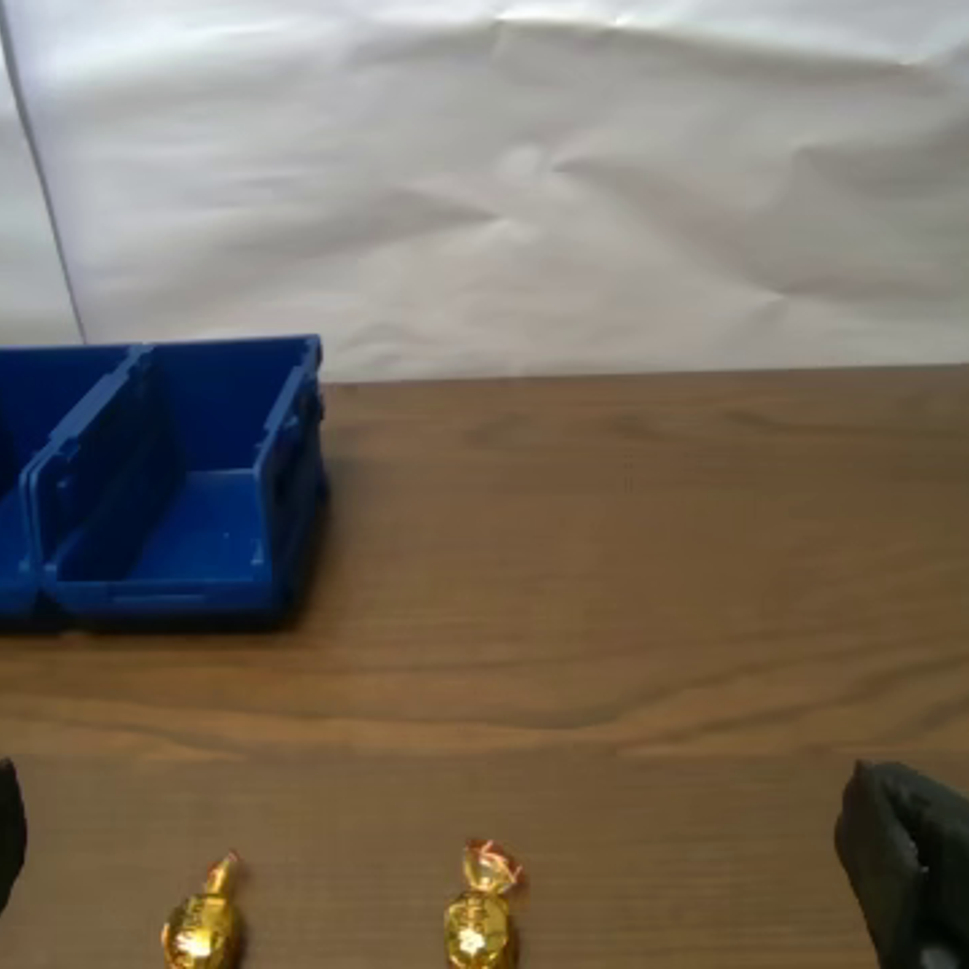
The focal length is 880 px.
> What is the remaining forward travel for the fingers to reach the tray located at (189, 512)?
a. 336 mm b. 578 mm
a
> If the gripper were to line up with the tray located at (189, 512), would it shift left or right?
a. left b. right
a
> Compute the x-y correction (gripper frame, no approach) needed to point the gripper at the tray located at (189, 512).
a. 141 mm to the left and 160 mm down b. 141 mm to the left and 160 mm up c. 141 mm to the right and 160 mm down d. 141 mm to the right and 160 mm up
a
